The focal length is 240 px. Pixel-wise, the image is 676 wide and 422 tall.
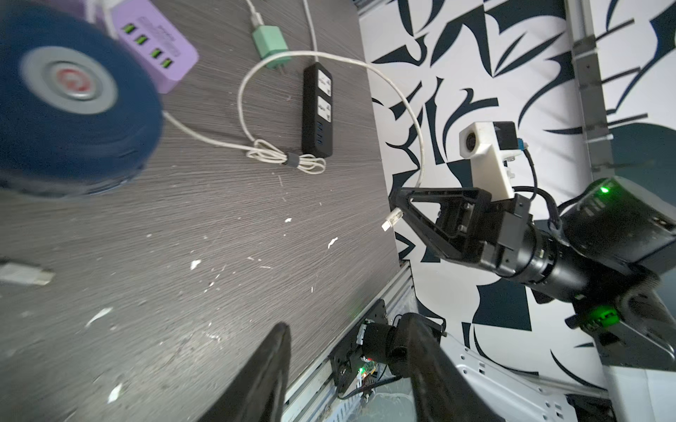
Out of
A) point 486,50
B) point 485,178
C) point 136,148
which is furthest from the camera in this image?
point 486,50

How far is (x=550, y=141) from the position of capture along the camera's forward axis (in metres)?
0.526

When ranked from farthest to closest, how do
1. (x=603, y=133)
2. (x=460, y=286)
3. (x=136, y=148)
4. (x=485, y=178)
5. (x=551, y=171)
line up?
(x=460, y=286)
(x=551, y=171)
(x=603, y=133)
(x=485, y=178)
(x=136, y=148)

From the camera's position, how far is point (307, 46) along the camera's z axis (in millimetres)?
456

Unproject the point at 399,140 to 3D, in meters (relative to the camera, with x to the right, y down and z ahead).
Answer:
(0.168, -0.176, 0.710)

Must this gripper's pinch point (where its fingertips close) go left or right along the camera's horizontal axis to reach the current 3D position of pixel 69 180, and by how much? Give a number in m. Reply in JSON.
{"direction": "left", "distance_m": 0.143}

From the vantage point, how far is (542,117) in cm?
52.8

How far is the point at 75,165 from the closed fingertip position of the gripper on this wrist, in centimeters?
15.2

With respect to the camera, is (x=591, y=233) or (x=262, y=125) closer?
(x=591, y=233)

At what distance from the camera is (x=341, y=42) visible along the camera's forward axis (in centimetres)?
57.2

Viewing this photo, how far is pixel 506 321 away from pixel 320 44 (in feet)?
2.644

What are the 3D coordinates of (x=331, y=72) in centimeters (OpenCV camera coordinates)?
(-2.8, -26.9, 51.8)

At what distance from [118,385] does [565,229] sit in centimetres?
39.7

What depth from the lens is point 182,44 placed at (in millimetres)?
234

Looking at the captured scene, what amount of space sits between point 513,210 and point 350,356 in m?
0.369

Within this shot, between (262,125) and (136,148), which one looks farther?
(262,125)

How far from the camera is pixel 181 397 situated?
22.6 centimetres

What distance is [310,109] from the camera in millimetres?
407

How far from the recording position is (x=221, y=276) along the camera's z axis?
0.271 metres

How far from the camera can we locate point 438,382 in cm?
6.6

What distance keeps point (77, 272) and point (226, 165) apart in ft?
0.517

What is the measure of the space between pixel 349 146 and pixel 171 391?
0.466m

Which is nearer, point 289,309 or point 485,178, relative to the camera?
point 485,178

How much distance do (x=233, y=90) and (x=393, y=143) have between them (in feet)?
1.660

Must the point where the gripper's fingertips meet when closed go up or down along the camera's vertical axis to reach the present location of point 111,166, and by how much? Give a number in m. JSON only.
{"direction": "up", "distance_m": 0.069}

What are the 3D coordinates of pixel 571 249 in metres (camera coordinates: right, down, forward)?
(0.210, 0.040, 0.217)

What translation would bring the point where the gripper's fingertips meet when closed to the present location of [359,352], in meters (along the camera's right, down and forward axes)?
(0.029, 0.217, 0.355)
